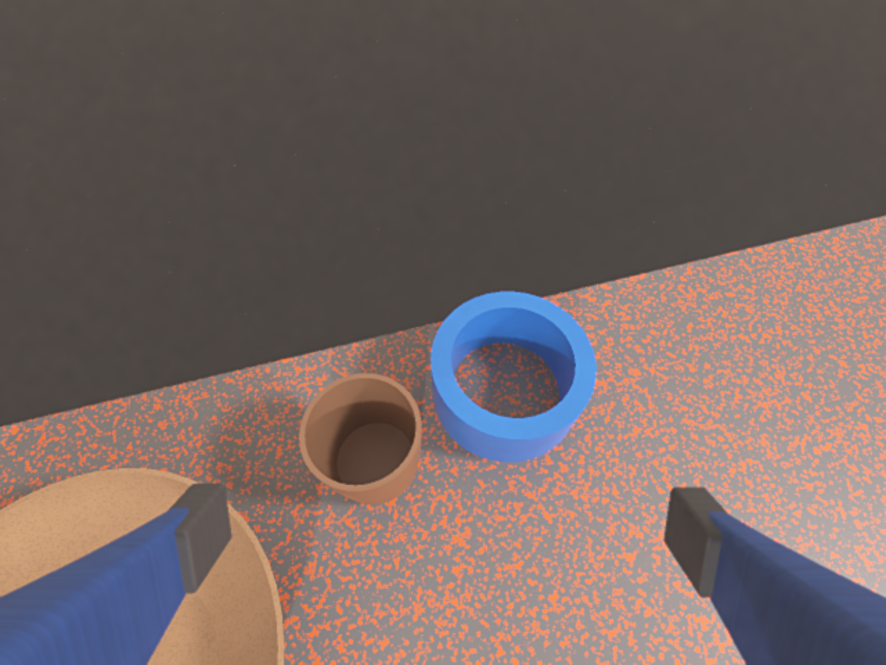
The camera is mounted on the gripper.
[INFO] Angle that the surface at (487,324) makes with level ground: 90°
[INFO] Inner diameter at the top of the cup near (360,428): 6 cm
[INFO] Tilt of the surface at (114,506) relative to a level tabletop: 49°
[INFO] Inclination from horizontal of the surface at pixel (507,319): 90°
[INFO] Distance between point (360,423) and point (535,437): 12 cm
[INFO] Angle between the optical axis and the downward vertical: 30°
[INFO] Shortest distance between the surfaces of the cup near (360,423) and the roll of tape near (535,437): 2 cm
